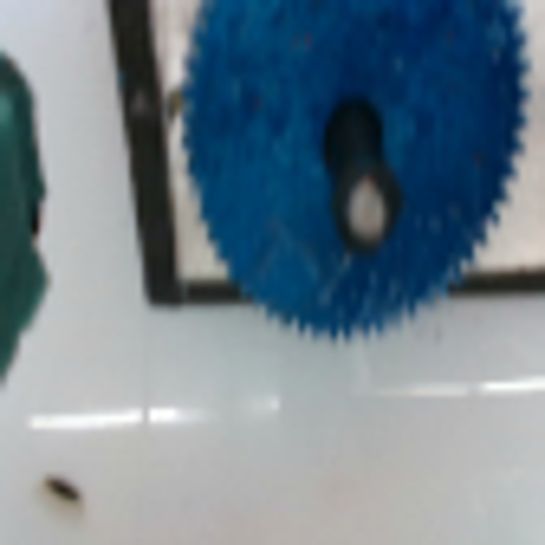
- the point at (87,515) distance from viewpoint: 376 mm
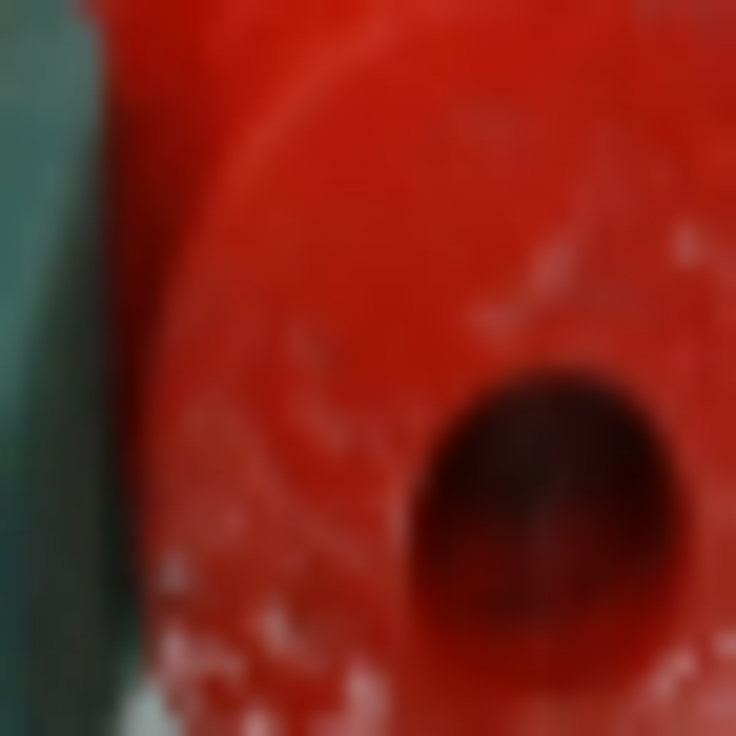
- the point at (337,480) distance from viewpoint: 88 mm
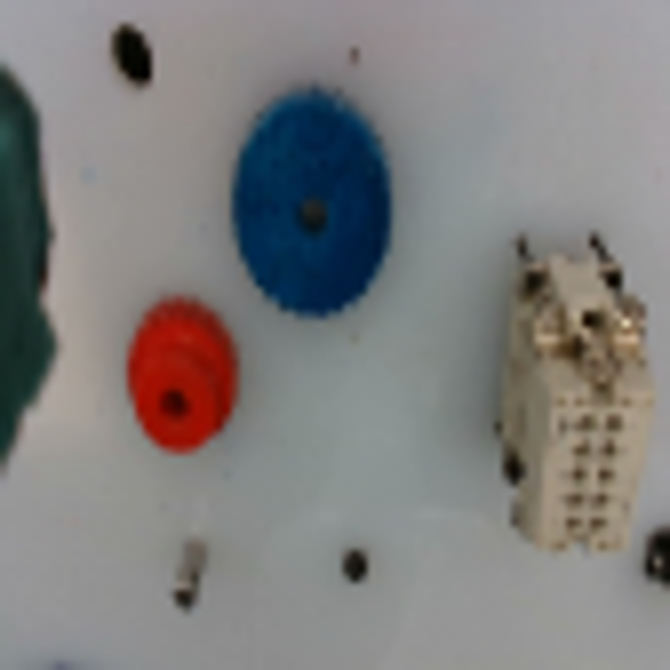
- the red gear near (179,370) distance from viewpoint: 286 mm
